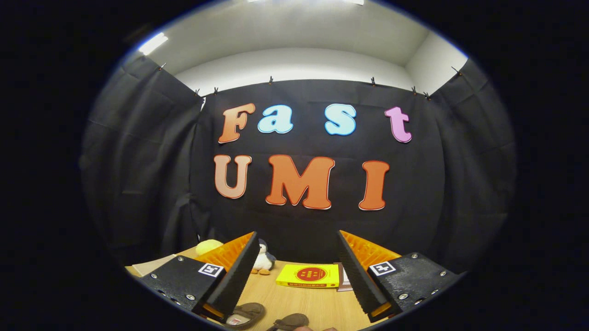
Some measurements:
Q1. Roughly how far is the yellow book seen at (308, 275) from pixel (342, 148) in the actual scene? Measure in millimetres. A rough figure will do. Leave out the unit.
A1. 769

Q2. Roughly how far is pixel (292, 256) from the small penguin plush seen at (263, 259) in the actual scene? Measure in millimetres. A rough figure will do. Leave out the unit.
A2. 267

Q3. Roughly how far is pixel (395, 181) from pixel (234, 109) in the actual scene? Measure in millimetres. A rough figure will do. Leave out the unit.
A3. 1326

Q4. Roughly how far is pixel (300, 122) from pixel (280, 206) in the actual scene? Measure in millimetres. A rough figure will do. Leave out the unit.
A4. 609

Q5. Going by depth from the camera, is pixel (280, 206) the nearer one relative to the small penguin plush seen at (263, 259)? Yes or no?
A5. No.

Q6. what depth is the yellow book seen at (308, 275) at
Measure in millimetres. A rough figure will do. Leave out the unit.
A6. 492

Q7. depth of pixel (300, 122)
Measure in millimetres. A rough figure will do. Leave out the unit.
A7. 927

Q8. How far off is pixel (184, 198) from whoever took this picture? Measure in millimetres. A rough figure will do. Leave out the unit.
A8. 911

